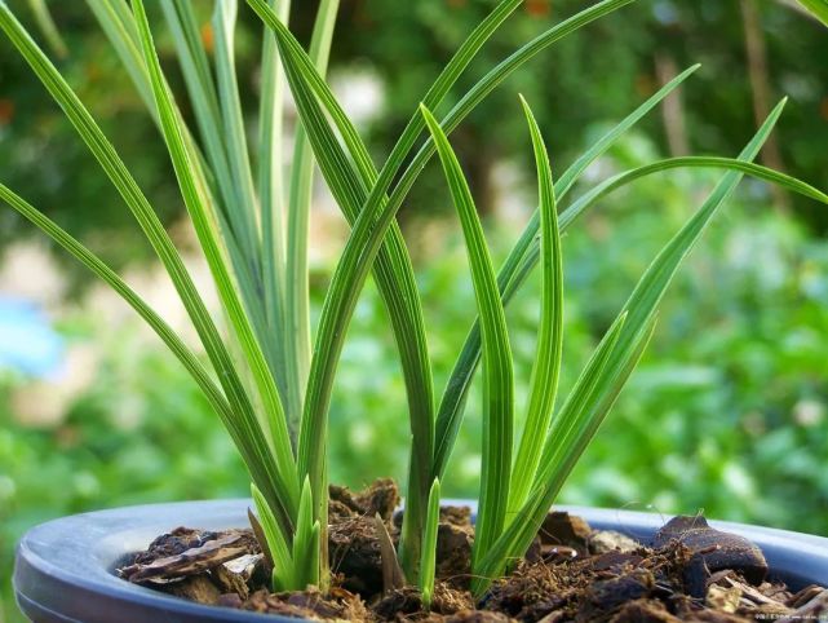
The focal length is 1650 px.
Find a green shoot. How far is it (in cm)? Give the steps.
Location: (491, 354)
Opposite edges: (425, 110), (487, 548)
Span in pixels = sqrt((487 - 425)^2 + (548 - 110)^2) = 442 px
Actual span: about 11.6 cm
Distance = focal length * actual span / span in pixels = 1650 * 11.6 / 442 = 43.3 cm
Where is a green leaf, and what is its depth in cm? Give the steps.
Location: (609, 372)
Opposite edges: (477, 590), (783, 101)
Span in pixels = sqrt((783 - 477)^2 + (590 - 101)^2) = 577 px
Actual span: about 15.6 cm
Distance = focal length * actual span / span in pixels = 1650 * 15.6 / 577 = 44.6 cm
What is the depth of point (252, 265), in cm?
48.3
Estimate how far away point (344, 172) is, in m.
0.43
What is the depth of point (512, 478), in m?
0.45
